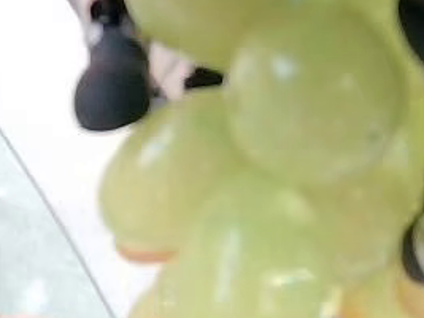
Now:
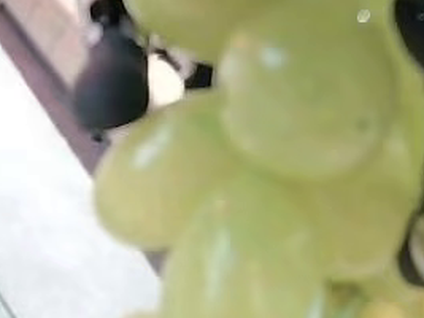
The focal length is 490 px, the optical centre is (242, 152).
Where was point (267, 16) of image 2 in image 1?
moved
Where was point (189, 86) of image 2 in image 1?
on the gripper
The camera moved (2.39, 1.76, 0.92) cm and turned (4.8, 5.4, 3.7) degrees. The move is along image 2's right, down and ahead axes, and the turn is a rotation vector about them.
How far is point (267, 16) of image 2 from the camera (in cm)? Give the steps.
Same point in image 1: it moved, so can't triangulate
Depth ≈ 8.1 cm
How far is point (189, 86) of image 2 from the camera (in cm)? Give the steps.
Same point in image 1: it moves with the camera, so can't triangulate
Depth ≈ 11.4 cm
